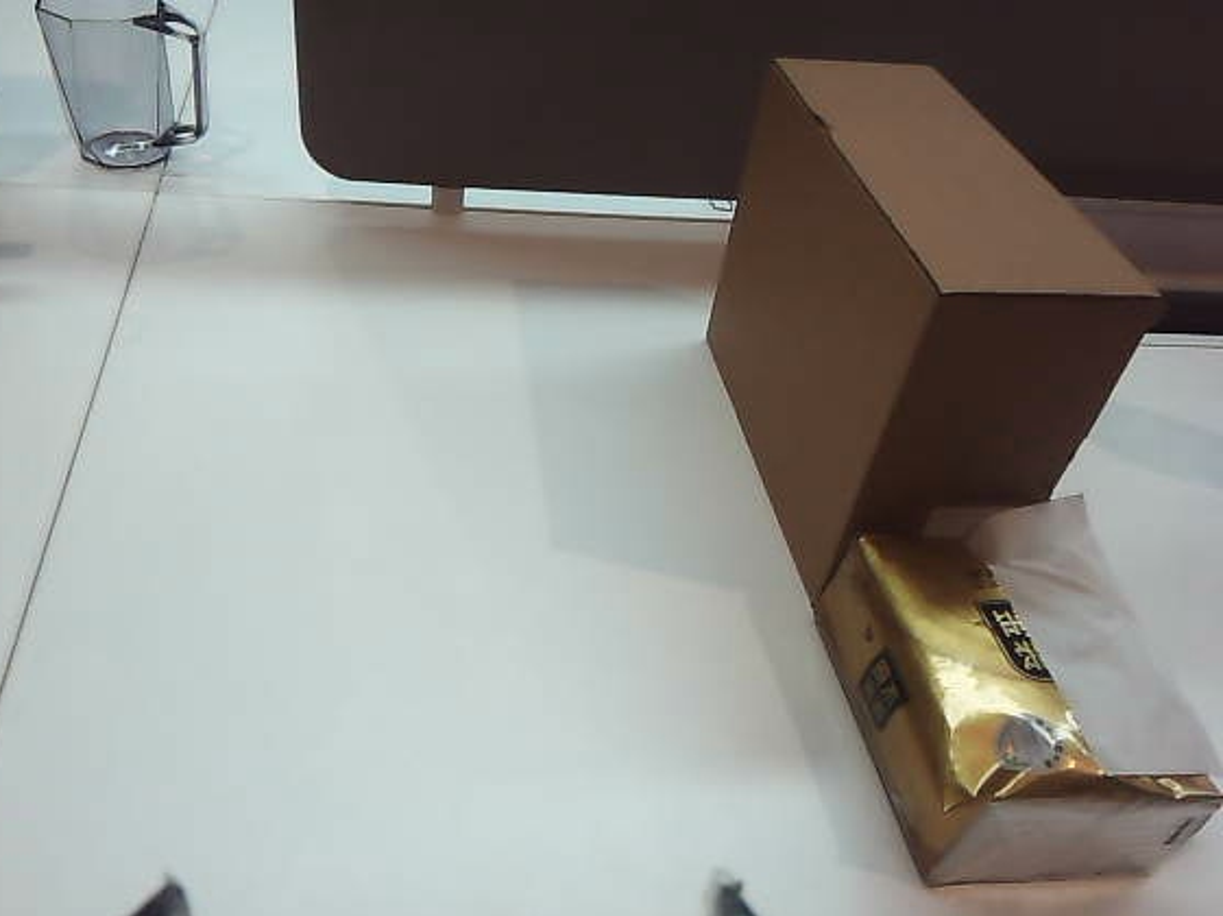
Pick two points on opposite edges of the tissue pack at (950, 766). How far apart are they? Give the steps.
Physical size ≈ 8.2 cm
Endpoints: (898, 821), (1045, 666)
Apparent size = √((1045 − 898)² + (821 − 666)²) = 214 px
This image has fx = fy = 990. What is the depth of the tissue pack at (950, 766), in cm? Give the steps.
Distance = focal length × physical size ÷ apparent size = 990 × 8.2 ÷ 214 = 37.9 cm
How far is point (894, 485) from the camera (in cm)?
42.8
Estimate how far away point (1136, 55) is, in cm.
69.0
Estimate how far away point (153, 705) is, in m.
0.401
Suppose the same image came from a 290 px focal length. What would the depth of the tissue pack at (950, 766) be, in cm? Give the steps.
Distance = focal length × physical size ÷ apparent size = 290 × 8.2 ÷ 214 = 11.1 cm
